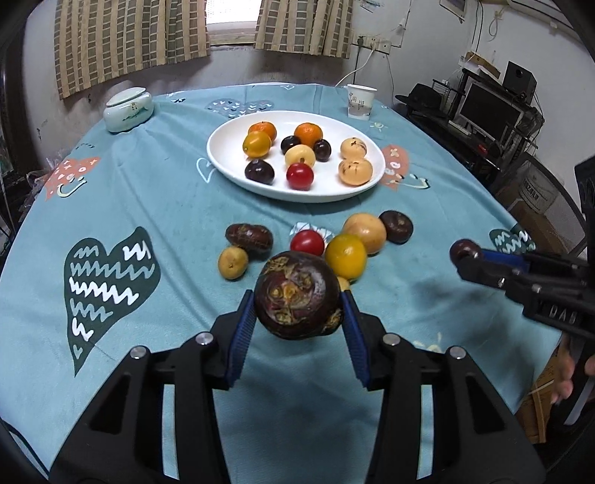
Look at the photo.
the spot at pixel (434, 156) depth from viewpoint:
39cm.
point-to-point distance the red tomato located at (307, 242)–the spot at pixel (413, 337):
13cm.
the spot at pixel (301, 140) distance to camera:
33cm.
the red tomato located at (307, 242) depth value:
20cm.
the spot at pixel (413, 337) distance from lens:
17cm.
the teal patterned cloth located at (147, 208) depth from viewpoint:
24cm.
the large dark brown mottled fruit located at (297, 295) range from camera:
11cm.
